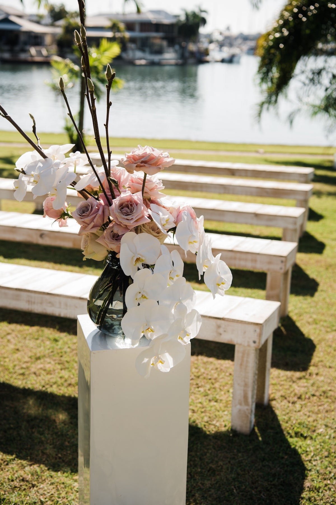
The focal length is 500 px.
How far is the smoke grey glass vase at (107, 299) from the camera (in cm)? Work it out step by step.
Edge pixels: (115, 253), (103, 332)
True size ≈ 21.5 cm
Size in the image = √((115 − 103)² + (332 − 253)²) = 80 px
Distance = focal length × true size / size in the image = 500 × 21.5 / 80 = 134.4 cm
